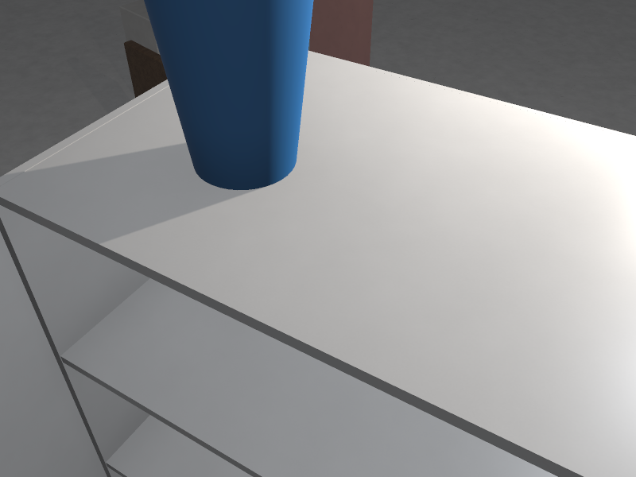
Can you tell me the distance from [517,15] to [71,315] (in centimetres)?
362.2

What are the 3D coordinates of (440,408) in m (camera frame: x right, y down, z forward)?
(0.044, 0.061, 0.223)

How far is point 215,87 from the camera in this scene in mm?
277

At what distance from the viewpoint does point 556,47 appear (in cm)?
320.8

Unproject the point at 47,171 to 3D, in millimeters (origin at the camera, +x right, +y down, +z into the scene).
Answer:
(-145, -36, 335)

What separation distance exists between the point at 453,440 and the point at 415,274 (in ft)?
0.450

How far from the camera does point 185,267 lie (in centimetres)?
27.8

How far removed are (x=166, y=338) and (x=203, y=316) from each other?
1.16 inches

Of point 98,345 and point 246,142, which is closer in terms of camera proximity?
point 246,142

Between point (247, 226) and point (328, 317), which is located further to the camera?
point (247, 226)

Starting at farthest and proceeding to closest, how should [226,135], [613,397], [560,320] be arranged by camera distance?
[226,135] → [560,320] → [613,397]

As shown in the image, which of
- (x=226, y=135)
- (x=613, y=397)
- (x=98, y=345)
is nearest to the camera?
(x=613, y=397)

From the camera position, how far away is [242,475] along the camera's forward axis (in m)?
0.486

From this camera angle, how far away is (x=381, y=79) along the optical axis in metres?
0.415

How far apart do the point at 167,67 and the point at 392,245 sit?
13.2cm

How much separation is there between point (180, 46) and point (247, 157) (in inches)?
2.45

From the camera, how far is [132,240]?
292mm

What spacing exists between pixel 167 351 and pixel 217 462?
0.439 ft

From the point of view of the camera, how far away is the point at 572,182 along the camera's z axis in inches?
12.87

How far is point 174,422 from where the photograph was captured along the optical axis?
1.214 feet

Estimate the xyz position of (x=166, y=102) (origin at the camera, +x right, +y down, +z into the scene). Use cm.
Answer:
(-9.5, -8.5, 39.1)

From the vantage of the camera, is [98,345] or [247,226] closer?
[247,226]

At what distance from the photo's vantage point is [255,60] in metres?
0.269
